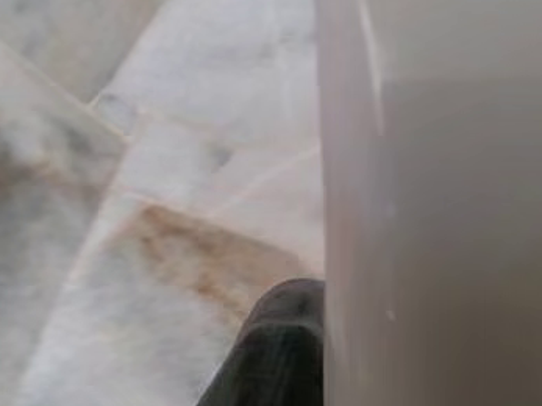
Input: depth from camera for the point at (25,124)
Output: 28.6 inches.
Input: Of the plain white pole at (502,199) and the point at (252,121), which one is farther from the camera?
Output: The point at (252,121).
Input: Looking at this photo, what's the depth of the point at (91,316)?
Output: 26.4 inches.
